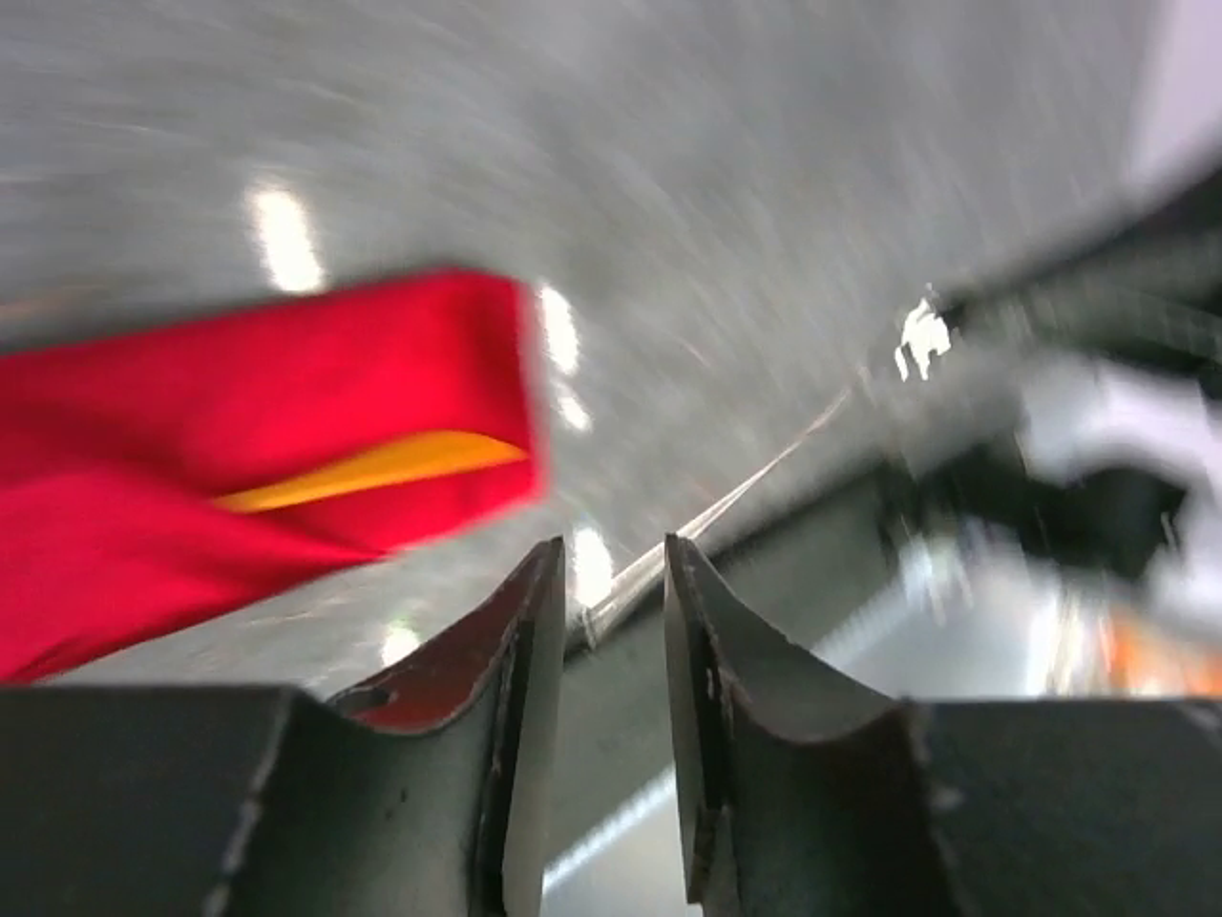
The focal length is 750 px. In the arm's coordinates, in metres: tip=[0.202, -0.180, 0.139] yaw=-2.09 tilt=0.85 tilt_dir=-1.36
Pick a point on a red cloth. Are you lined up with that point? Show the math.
Red cloth: pixel (125, 430)
Going straight down, the gripper lands at: (370, 421)
Gap right in the image ≈ -0.066 m
Gap up in the image ≈ 0.012 m
Image right, in the arm's axes = (cos(yaw), sin(yaw)) = (cos(-2.09), sin(-2.09)) = (-0.496, -0.868)
Image up, in the arm's axes = (-sin(yaw), cos(yaw)) = (0.868, -0.496)
Move = gap right × image right + gap up × image up = -0.066 × (-0.496, -0.868) + 0.012 × (0.868, -0.496) = (0.043, 0.051) m
Goal = tip + move = (0.202, -0.180) + (0.043, 0.051) = (0.245, -0.129) m
Length of the move = √(0.043² + 0.051²) = 0.067 m
Lined up (within 0.02 m)? 0.067 ≥ 0.02, so no
